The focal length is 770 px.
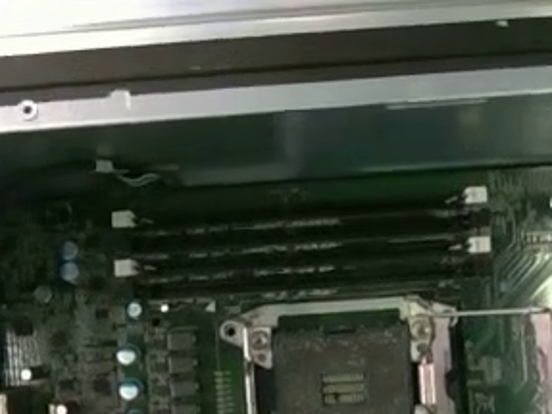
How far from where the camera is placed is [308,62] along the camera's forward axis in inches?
7.42

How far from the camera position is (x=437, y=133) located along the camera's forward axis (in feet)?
0.844

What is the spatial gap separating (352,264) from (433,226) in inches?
1.51

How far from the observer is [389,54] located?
18.8 centimetres

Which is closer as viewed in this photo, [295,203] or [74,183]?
[74,183]

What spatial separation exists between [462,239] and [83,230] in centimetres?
16.4

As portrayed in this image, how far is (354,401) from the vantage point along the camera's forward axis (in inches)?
12.63

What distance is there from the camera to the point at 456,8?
0.366 m

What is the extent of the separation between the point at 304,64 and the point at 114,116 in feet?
0.157

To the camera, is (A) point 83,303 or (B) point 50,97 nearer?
(B) point 50,97

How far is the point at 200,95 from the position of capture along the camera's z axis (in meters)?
0.189

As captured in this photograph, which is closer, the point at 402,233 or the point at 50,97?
the point at 50,97

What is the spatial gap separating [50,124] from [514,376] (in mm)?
227

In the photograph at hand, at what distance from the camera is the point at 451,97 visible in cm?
18.8

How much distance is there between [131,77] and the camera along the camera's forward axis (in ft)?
0.623

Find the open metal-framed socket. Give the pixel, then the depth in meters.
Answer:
(341,388), 0.322 meters

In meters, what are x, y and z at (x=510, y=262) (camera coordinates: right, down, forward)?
(0.102, 0.024, 0.330)

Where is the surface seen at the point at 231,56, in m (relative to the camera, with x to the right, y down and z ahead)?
(-0.011, -0.036, 0.189)
